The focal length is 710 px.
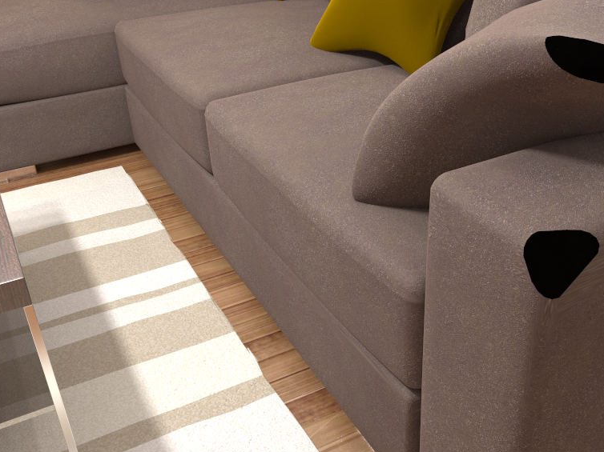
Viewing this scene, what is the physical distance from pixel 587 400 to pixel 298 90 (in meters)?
1.20

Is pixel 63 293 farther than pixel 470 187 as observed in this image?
Yes

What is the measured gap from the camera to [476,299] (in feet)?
3.18

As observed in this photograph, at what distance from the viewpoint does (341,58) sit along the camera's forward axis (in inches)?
85.0

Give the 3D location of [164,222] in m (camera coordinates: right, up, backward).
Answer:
(-0.47, 0.01, -2.48)

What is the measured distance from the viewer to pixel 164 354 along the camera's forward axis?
186cm

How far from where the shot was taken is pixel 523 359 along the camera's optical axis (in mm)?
912

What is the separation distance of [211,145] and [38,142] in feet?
3.81

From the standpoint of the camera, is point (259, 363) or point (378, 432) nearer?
point (378, 432)

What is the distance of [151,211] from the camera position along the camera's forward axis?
255 centimetres

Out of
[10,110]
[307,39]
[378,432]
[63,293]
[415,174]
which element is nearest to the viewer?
[415,174]

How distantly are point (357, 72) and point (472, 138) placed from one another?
982 millimetres

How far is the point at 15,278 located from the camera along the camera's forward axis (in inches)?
46.9

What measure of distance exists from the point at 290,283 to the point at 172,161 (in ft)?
3.06

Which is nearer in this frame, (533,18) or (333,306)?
(533,18)

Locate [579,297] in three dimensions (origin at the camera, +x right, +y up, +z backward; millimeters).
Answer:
(346, -89, -869)

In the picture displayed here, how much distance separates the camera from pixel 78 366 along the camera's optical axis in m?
1.84

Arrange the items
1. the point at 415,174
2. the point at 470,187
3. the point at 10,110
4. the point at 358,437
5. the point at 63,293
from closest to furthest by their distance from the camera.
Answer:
the point at 470,187 < the point at 415,174 < the point at 358,437 < the point at 63,293 < the point at 10,110

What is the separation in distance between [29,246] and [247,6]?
1.23 m

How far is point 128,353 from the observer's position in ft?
6.16

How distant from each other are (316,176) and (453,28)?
865mm

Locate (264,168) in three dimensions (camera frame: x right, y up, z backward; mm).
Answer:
(-83, 128, -1590)

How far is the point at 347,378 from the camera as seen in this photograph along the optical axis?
149cm
